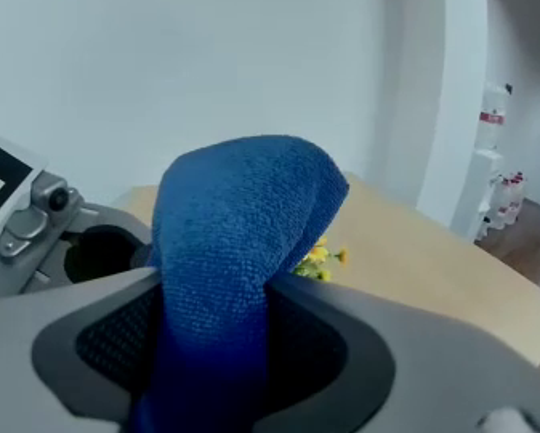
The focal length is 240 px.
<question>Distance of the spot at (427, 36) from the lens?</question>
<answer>88.6 centimeters from the camera.</answer>
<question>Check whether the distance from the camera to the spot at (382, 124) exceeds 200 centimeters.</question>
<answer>no</answer>
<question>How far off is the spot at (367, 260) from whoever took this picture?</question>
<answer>It's roughly 65.1 centimeters from the lens.</answer>
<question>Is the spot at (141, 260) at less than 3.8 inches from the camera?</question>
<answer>no</answer>
